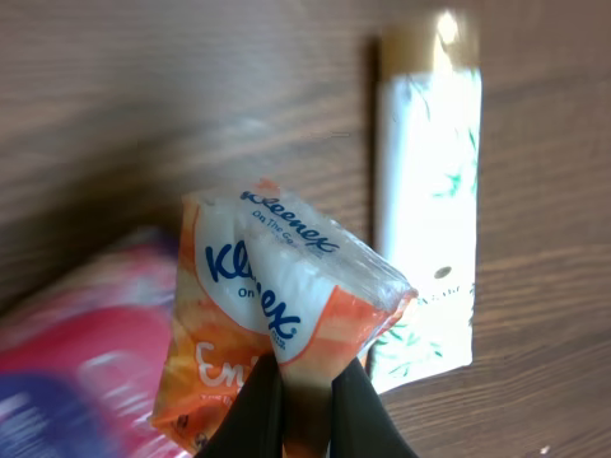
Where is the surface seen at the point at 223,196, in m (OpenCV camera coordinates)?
(-0.022, -0.009, 0.111)

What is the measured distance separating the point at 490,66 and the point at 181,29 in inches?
7.12

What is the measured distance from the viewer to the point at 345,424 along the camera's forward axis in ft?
0.212

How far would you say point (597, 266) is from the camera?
0.308m

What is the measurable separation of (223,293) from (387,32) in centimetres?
18.7

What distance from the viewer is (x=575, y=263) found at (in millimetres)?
301

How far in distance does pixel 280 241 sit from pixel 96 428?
133 millimetres

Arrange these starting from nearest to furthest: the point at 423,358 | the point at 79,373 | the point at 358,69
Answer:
the point at 79,373, the point at 358,69, the point at 423,358

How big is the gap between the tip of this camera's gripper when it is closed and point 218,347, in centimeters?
2.8

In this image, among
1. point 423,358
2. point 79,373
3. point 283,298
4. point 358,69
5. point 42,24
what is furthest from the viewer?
point 423,358

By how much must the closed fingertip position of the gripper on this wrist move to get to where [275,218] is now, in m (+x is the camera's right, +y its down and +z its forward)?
(-0.006, -0.037, 0.009)

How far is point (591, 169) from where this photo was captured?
289 mm

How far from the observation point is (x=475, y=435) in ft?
1.005

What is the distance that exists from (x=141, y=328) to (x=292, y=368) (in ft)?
0.335

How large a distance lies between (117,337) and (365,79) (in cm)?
18.1

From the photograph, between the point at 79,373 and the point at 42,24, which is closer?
the point at 79,373

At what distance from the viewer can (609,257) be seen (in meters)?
0.309

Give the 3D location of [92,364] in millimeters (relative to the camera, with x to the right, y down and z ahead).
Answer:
(-85, 54, 162)

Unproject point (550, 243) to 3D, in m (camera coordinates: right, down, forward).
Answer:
(0.172, 0.010, 0.291)

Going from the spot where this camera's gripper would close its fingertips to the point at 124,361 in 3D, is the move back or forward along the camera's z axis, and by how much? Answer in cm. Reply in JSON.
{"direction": "forward", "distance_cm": 7.0}

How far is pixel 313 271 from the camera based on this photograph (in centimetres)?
8.8

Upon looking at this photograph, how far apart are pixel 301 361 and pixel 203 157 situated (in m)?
0.154

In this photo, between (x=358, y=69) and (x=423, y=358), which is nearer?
(x=358, y=69)

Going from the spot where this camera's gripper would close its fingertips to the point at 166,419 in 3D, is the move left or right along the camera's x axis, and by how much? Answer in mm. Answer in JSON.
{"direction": "left", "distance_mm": 40}

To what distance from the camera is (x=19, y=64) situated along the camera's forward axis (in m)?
0.185

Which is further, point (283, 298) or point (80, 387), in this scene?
point (80, 387)

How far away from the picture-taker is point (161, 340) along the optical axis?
0.552 feet
